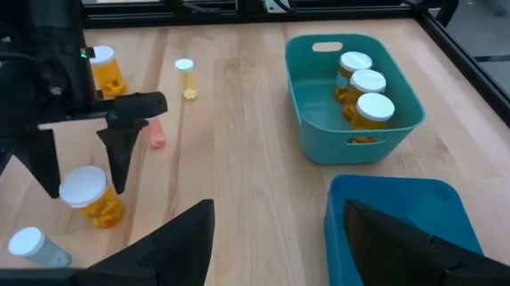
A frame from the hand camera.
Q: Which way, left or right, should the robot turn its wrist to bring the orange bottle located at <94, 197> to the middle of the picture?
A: left
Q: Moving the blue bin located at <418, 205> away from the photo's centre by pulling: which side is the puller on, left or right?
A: right
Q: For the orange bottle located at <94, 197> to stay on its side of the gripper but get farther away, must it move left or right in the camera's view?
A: left
